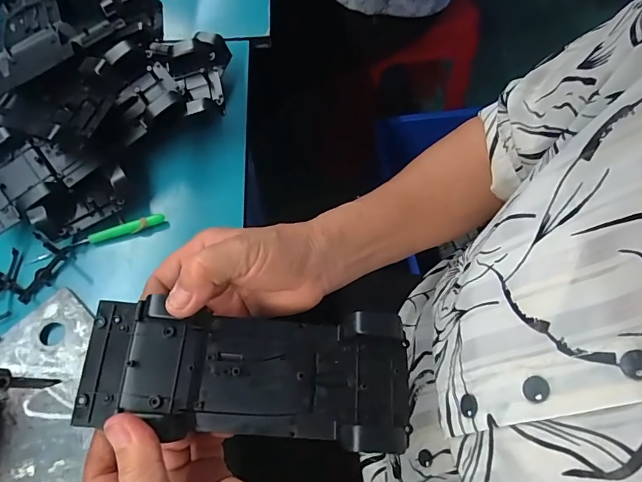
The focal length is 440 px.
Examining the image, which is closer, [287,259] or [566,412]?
[566,412]

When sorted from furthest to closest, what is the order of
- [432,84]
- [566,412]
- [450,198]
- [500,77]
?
[500,77] > [432,84] > [450,198] > [566,412]

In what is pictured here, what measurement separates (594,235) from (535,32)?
164.5 centimetres

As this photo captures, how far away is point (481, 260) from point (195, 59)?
319 millimetres

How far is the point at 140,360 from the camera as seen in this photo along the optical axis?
0.862ft

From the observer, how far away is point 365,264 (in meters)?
0.329

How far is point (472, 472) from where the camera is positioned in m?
0.248

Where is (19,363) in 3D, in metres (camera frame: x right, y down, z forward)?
(-0.222, 0.090, 0.321)

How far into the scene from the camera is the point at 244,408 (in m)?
0.260

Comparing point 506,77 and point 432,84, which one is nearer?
point 432,84

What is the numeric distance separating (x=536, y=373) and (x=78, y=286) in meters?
0.346

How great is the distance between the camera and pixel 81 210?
0.371 metres

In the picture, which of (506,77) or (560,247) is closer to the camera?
(560,247)

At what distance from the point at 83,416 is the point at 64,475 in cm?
7.6

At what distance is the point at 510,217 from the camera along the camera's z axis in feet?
0.834

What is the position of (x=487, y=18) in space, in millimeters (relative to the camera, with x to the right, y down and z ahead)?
(539, -719, 1407)

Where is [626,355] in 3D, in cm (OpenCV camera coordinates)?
(13.4, 5.0, 19.0)

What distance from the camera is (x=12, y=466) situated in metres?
0.290

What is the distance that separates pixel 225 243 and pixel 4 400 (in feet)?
0.681

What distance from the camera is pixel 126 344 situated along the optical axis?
263 millimetres

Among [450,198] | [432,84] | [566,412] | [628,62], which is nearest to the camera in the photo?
[566,412]

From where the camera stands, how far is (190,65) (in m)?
0.411

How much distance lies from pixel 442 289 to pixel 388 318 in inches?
3.12
